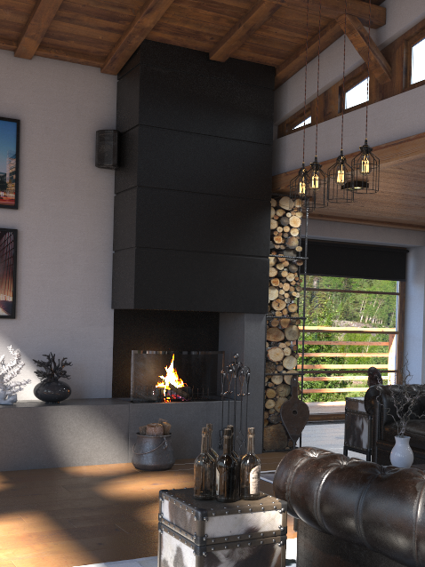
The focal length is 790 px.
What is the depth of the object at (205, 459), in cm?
316.5
